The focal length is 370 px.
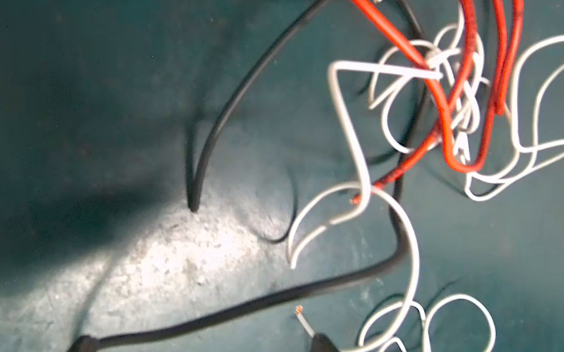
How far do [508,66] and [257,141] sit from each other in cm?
12.8

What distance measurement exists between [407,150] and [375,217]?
0.104 feet

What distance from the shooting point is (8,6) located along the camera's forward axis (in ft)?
0.300

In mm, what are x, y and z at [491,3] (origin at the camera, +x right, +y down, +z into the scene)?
(94, -76, 194)

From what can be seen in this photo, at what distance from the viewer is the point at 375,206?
0.606ft

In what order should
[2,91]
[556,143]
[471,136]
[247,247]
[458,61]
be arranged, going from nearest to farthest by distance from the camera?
1. [2,91]
2. [247,247]
3. [458,61]
4. [471,136]
5. [556,143]

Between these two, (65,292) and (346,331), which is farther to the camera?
(346,331)

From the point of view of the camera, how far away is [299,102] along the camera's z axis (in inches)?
5.96

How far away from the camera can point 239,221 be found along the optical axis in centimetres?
14.9

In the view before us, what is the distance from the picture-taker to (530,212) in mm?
246

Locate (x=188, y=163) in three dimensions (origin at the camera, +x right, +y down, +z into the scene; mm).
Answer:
(-34, -4, 132)

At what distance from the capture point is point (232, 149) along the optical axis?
5.52 inches

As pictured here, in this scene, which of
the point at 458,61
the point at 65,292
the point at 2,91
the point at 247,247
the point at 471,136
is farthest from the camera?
the point at 471,136

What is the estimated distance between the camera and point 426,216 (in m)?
0.204

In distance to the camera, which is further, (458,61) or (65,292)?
(458,61)

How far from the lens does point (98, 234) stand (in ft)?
0.395

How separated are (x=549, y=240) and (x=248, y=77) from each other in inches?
8.51

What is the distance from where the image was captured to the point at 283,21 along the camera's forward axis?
5.49 inches

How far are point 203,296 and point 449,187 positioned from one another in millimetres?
132

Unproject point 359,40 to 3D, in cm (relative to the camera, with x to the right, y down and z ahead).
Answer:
(3.0, -5.2, 16.0)

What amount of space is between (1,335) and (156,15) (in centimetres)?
11.2

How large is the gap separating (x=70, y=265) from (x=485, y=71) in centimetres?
20.1

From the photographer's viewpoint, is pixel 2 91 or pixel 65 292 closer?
pixel 2 91
